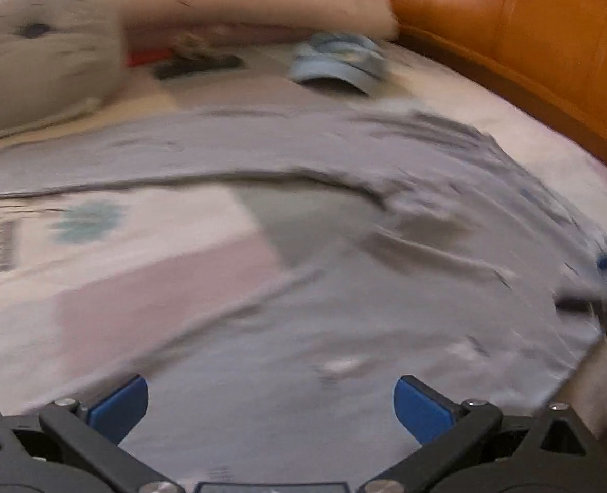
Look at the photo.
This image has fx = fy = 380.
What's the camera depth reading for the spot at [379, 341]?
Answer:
~24.1 centimeters
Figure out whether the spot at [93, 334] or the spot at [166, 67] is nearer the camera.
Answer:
The spot at [93, 334]
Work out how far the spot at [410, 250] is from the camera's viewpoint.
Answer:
~30.2 centimeters
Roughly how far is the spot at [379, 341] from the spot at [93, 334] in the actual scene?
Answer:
~18.8 centimeters
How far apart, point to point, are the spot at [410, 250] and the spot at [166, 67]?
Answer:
~56.3 centimeters
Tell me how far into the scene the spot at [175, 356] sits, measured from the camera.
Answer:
~21.2 centimeters
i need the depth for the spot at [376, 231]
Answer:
~30.5 centimeters
